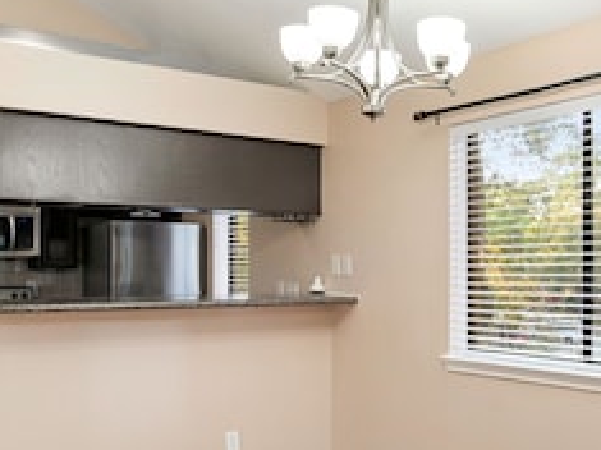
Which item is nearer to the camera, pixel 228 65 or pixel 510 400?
pixel 510 400

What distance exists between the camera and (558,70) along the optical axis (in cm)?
337

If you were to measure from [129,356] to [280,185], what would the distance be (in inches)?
51.8

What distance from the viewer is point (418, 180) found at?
162 inches

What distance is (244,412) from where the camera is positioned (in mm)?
4465

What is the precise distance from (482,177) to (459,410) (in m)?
1.16

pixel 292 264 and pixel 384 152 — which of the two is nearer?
pixel 384 152

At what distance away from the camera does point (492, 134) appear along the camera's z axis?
3.80 meters

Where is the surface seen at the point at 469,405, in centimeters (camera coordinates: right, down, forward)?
(83, 89, 376)

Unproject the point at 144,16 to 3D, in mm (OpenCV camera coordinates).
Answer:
(-878, -1189, 4667)

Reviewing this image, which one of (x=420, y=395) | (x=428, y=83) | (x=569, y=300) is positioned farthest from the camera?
(x=420, y=395)

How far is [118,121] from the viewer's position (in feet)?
13.6

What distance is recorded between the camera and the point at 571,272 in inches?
132

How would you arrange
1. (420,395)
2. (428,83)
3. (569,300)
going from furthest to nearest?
(420,395) → (569,300) → (428,83)

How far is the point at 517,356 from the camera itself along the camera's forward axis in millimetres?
3596

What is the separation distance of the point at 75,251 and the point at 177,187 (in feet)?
7.81

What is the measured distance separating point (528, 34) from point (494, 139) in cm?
53

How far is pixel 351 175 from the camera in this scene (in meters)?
4.62

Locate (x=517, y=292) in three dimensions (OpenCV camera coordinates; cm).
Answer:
(103, 32, 361)

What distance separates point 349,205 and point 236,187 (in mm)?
666

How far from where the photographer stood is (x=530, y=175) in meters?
3.58

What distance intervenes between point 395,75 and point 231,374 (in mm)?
2446

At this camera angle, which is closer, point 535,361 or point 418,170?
point 535,361
